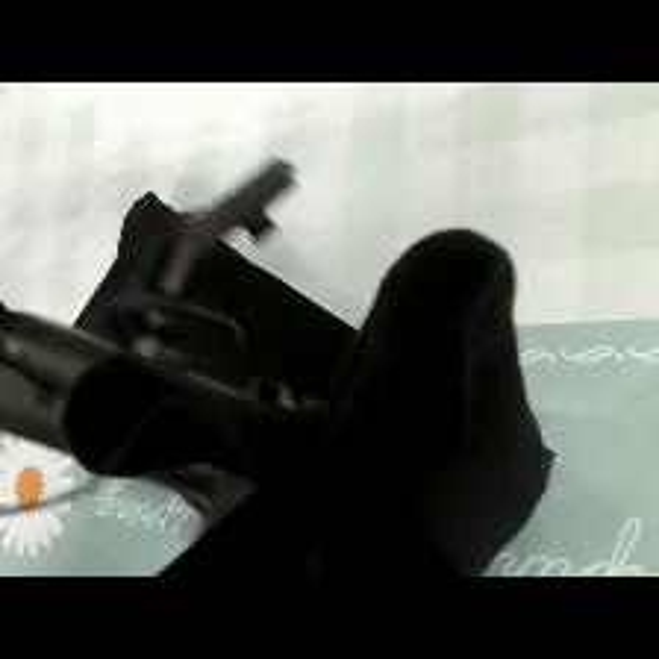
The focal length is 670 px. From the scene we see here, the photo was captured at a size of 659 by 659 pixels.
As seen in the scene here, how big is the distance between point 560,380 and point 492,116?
176mm

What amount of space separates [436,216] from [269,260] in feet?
0.431

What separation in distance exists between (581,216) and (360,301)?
5.73 inches

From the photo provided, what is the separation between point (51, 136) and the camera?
0.677 m

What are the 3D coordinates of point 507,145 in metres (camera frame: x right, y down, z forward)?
(0.138, -0.138, 0.423)

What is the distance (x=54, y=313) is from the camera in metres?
0.633

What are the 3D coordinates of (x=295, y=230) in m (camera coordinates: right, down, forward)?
(0.007, -0.100, 0.500)

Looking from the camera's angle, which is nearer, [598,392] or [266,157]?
[598,392]

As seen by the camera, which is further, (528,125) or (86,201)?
(86,201)

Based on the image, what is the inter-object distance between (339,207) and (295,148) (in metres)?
0.066

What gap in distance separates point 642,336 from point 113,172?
0.462m

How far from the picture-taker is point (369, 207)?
0.470 meters

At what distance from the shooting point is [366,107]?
483mm

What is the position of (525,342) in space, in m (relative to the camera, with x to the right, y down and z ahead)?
(0.142, -0.014, 0.400)

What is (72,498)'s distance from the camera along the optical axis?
58.7cm

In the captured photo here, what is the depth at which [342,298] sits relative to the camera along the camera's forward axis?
47.1 centimetres

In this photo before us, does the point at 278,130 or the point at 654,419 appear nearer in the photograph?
the point at 654,419

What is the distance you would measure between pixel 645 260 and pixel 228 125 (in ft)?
1.099

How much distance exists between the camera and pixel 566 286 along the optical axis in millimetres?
392

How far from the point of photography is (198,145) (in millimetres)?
567

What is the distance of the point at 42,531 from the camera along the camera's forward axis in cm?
60.2
